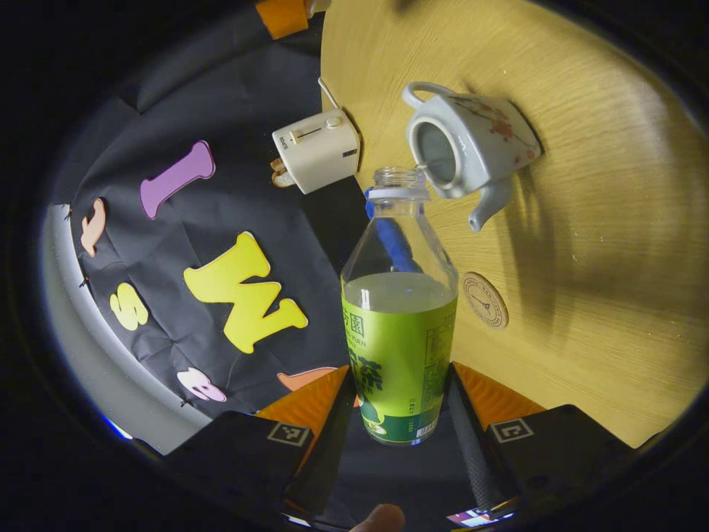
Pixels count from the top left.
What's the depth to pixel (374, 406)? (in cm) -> 10.7 cm, roughly.
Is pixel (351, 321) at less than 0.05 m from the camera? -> nope
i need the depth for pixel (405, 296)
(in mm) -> Its depth is about 93 mm.
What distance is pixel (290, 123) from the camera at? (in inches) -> 21.0 in or so.
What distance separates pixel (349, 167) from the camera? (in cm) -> The camera is 48.0 cm from pixel (349, 167).
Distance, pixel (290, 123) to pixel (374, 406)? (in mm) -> About 714 mm.
